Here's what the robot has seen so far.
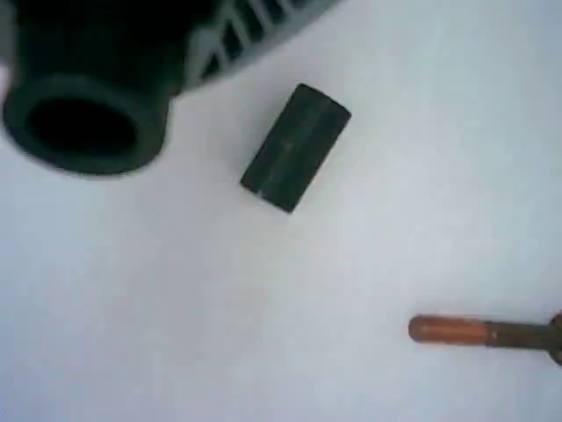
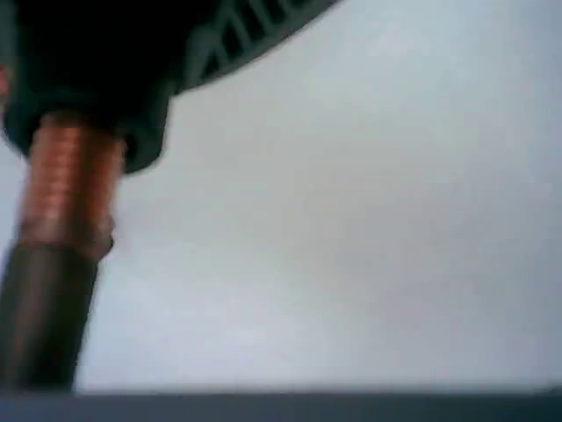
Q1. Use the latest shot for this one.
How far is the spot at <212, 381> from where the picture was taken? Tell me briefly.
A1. The camera is 0.216m from the spot at <212, 381>.

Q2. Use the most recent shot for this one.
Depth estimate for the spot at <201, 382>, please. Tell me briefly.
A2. About 0.216m.

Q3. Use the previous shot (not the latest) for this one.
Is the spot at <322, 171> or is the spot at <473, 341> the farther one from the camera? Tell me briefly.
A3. I think the spot at <322, 171>.

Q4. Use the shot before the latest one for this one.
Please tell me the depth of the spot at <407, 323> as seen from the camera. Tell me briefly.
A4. Maybe 0.226m.

